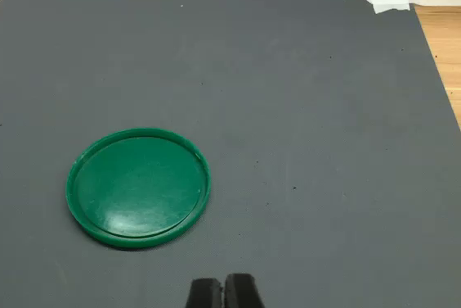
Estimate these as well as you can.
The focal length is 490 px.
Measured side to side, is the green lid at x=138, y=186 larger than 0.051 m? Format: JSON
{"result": true}
